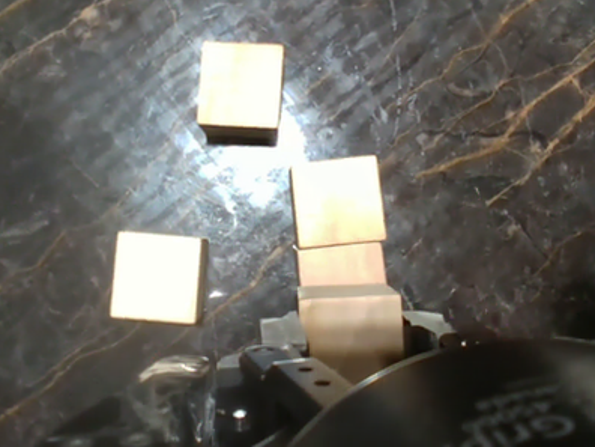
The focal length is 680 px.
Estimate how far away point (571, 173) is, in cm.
26.1
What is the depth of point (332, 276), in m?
0.235
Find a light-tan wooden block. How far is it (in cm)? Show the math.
Pixel: (158, 259)
Opposite edges: (115, 274), (200, 281)
Size in the image = sqrt((200 - 115)**2 + (281 - 274)**2) = 85 px
Real size ~ 3.0 cm
Depth = focal length * real size / size in the image = 680 * 3.0 / 85 = 24.0 cm
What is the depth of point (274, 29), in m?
0.271
